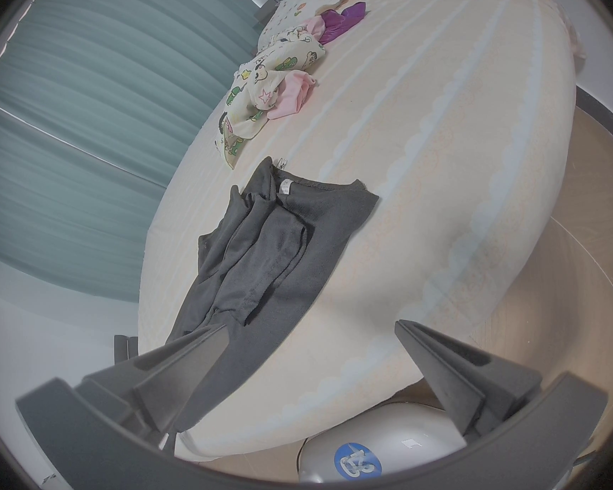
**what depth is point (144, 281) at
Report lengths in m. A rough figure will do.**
0.77

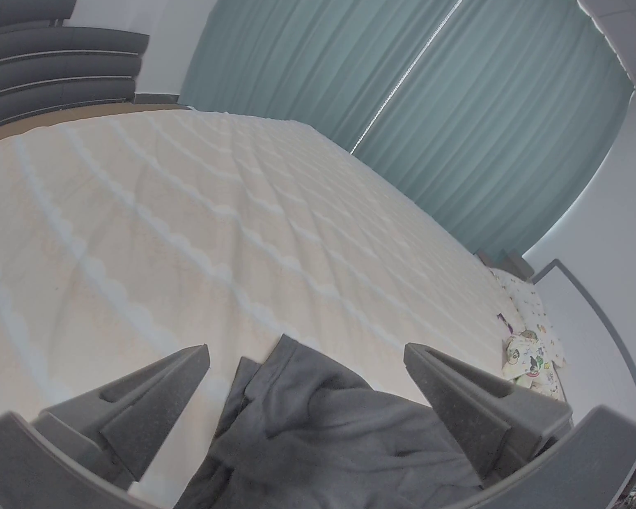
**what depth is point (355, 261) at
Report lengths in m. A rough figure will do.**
0.34

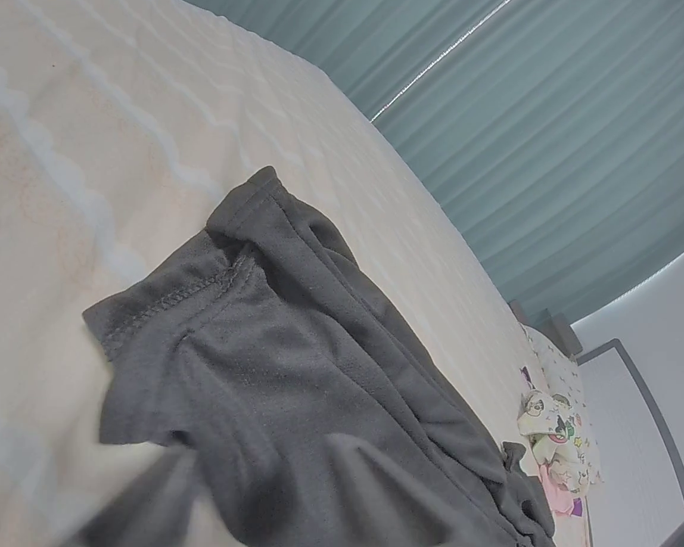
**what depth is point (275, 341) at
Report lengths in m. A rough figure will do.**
0.13

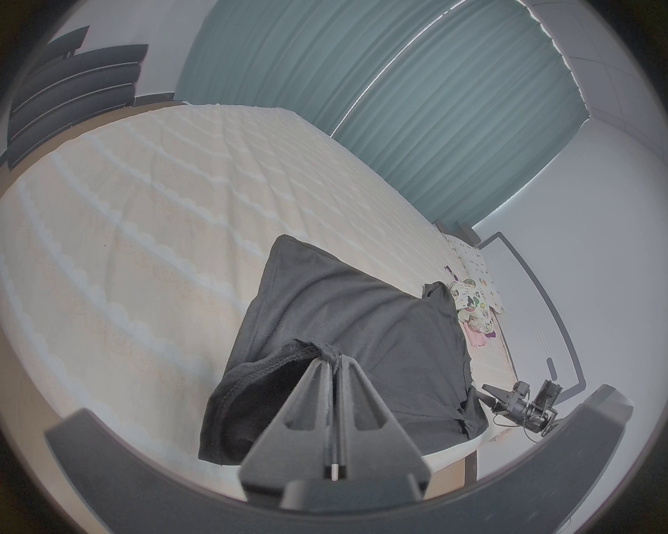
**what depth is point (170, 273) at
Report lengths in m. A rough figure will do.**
0.14

